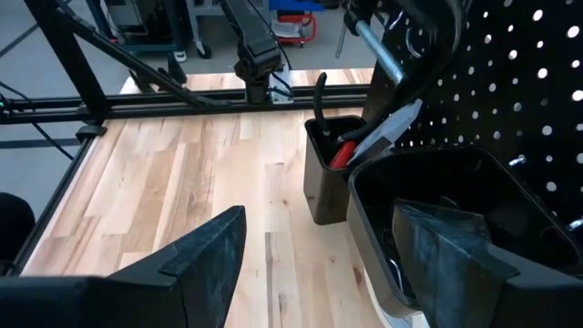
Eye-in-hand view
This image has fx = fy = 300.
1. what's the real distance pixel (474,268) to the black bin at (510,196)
Best guess: 17.1 centimeters.
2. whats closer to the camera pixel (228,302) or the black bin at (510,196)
Pixel (228,302) is closer.
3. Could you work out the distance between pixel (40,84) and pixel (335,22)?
roughly 259.0 centimeters
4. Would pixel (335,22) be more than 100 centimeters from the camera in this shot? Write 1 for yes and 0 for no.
1
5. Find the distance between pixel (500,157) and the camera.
Pixel (500,157) sits about 21.8 centimeters away.
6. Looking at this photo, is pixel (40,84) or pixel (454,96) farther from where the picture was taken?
That's pixel (40,84).
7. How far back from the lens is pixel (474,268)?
I'd say 6.5 centimeters.
